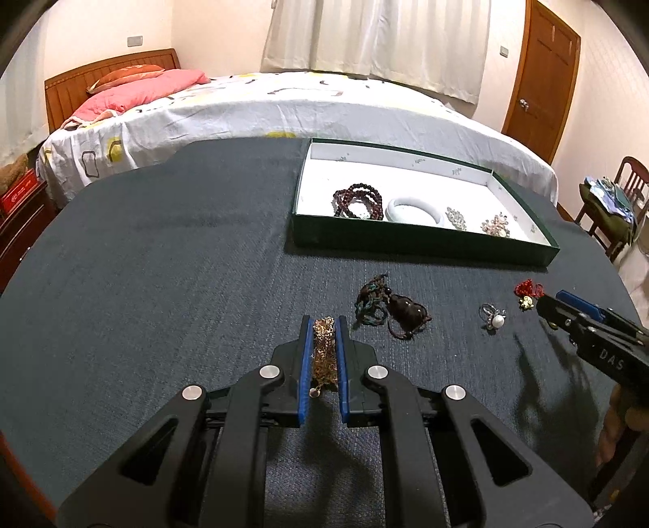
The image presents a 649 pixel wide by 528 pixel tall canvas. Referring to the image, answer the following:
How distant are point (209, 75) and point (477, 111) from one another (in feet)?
7.383

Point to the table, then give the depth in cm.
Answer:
[162, 264], 19.4 cm

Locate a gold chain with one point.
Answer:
[323,353]

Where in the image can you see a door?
[544, 73]

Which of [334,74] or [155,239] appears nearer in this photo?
[155,239]

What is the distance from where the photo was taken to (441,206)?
0.985 feet

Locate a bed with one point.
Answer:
(243, 110)

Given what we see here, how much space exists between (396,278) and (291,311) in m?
0.092

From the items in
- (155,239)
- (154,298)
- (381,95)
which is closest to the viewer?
(154,298)

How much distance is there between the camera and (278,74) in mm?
1325

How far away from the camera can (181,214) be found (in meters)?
0.246

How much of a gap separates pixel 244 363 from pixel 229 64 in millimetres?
2191

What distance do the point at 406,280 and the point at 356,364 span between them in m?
0.136

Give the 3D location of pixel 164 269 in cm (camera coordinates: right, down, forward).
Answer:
(-14.3, 0.7, 19.0)

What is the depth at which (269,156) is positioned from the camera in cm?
36.9

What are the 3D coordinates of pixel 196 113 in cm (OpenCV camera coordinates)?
(-32.8, -38.0, 49.4)

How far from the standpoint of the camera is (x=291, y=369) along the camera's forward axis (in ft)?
0.264

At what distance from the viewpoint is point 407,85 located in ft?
4.763

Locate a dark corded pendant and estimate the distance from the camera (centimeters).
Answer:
[390, 311], 18.0 centimeters

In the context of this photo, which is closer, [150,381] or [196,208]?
[150,381]

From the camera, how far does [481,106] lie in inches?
58.43

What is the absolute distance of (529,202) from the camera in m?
0.405
